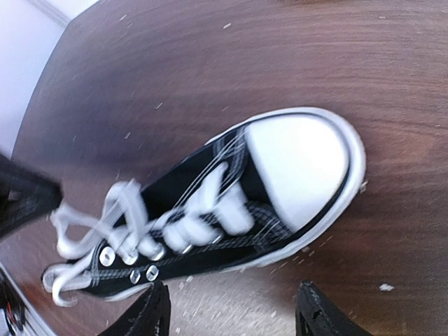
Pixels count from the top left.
Looking down from my wrist, is the shoe @ [269, 183] off to my left? Reply YES or NO.
Answer: NO
Relative to the claw's center line in the wrist camera, how far up or down is the shoe @ [269, 183]? Round it.
Answer: Roughly 3 cm up.
